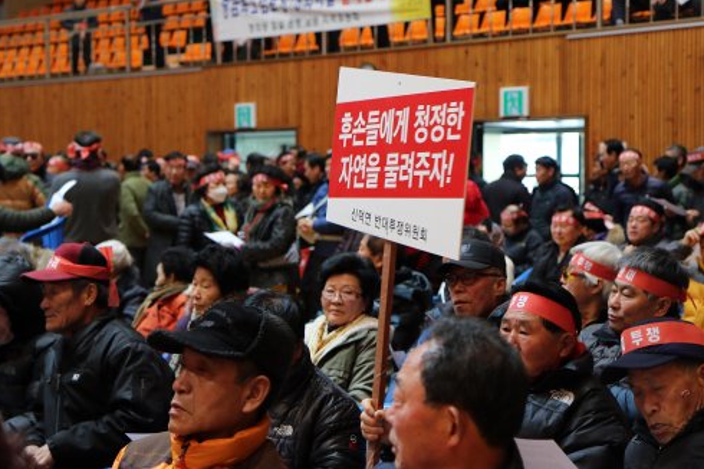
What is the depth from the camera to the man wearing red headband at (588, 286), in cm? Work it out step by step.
Edges: (607, 242), (583, 331)
Physical size across the view: about 41.3 cm
Size in the image = sqrt((607 - 583)^2 + (331 - 242)^2) = 92 px
Focal length: about 1110 px
Depth = focal length * physical size / size in the image = 1110 * 41.3 / 92 = 498.3 cm
